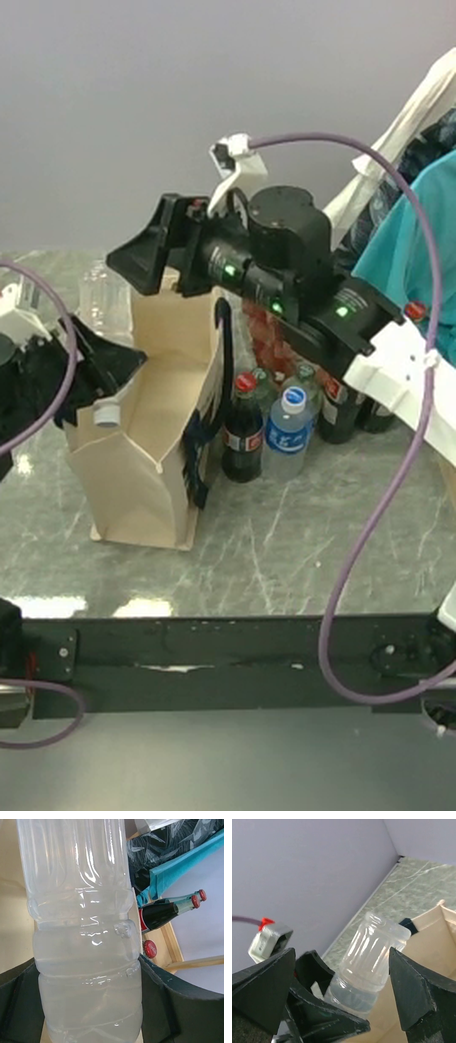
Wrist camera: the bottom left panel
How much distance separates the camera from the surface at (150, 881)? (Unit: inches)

I'd estimate 19.3 in.

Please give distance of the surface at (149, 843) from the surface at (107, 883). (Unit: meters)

I'd say 0.384 m.

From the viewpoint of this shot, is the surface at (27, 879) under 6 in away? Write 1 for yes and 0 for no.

1

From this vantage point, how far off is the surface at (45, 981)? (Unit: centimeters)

The camera is 9.2 cm from the surface at (45, 981).

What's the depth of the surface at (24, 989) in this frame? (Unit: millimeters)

Estimated at 88 mm.

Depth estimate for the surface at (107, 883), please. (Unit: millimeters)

The camera is 90 mm from the surface at (107, 883).

